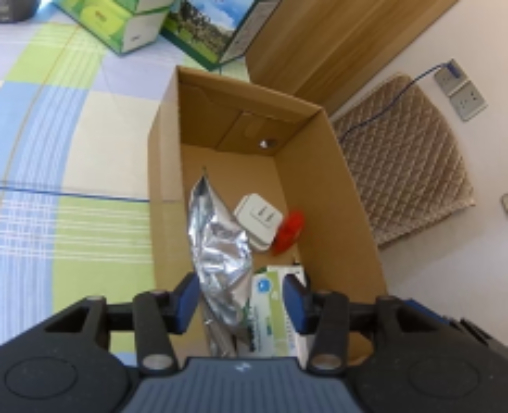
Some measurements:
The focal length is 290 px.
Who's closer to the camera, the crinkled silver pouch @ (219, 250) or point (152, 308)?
point (152, 308)
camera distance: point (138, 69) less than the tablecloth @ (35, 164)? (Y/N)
N
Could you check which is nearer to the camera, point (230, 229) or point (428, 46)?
point (230, 229)
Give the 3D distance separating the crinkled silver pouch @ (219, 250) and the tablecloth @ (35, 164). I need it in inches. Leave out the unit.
9.5
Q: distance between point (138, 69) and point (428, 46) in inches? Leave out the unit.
30.3
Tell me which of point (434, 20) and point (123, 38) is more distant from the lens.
point (434, 20)
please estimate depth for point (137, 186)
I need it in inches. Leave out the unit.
13.0
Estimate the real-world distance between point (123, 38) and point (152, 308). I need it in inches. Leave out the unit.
17.5
